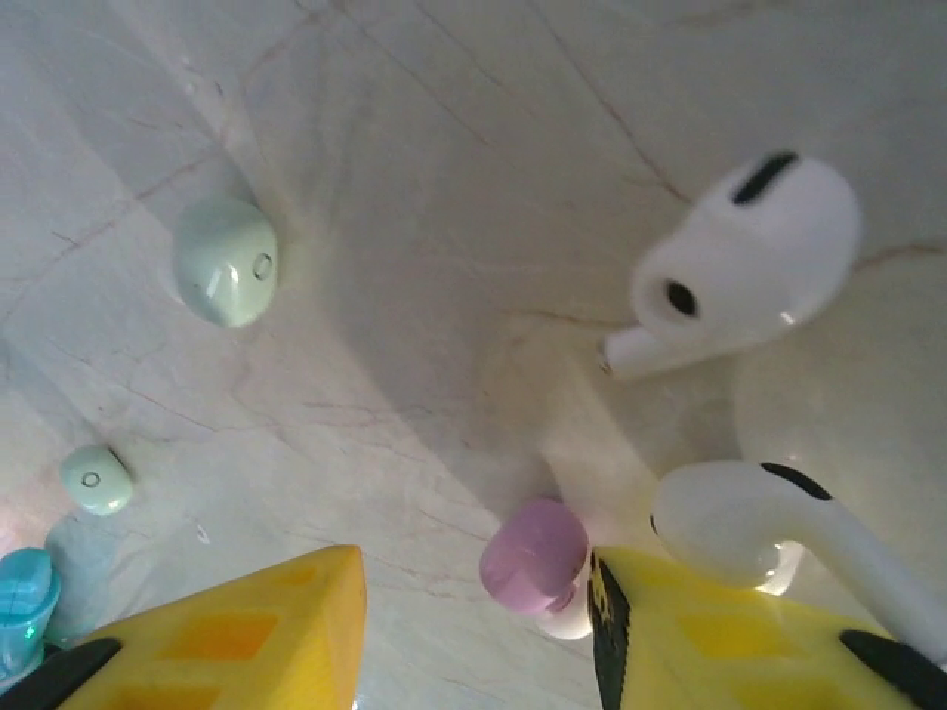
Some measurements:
Query: If pixels are streamed from the bottom row upward, does the tiny pastel purple plastic earbud near (534, 561) arrive before the white earbud near (764, 250)? Format: JSON
Result: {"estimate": "yes"}
Query: If the white earbud near (764, 250) is the target, which direction of camera turn would worsen the aim, left or right? Format: JSON
Result: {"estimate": "left"}
Query: In the camera's view, should the gripper head right or left to get from the tiny pastel purple plastic earbud near (534, 561) to the white earbud near (764, 250)? Format: JSON
Result: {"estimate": "right"}
Query: A laser rangefinder at the camera fires one pulse that strikes both the white earbud near (764, 250) and the tiny pastel purple plastic earbud near (534, 561). Does the reflection off the white earbud near (764, 250) come back later? Format: JSON
Result: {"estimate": "no"}
Query: Comparing closeness to the camera, which of these claims is accurate: the tiny pastel purple plastic earbud near (534, 561) is nearer or the white earbud near (764, 250) is nearer? Format: JSON
Result: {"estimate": "the white earbud is nearer"}
